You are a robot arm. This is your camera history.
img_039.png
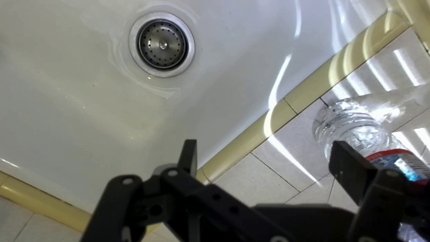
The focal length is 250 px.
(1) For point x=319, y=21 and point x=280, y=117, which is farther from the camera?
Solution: point x=280, y=117
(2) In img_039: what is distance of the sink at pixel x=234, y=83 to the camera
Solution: 16.9 inches
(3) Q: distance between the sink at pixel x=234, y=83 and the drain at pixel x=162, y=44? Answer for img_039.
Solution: 5.7 inches
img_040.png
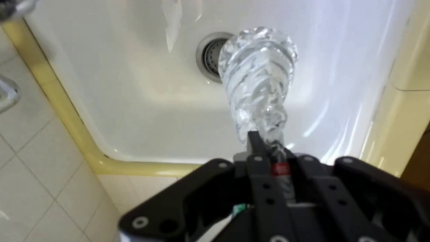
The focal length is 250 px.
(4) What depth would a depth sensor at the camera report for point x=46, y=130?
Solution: 16.2 inches
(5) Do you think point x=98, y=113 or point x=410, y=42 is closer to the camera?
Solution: point x=410, y=42
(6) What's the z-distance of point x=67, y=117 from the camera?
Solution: 16.9 inches
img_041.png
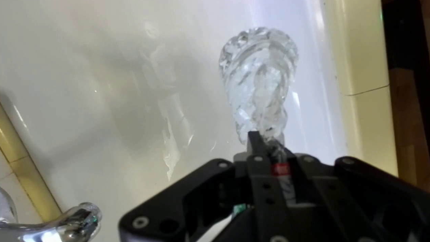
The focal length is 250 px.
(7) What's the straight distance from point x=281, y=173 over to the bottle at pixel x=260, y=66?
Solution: 2.8 inches
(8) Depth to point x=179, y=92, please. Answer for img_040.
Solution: 22.7 inches
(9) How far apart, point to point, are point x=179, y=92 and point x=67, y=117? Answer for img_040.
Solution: 9.2 inches
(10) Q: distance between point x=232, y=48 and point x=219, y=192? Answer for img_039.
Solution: 14.3 inches
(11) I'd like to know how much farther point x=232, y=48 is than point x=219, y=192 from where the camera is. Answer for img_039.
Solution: 13.0 inches
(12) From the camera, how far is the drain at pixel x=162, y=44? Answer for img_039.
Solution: 17.4 inches
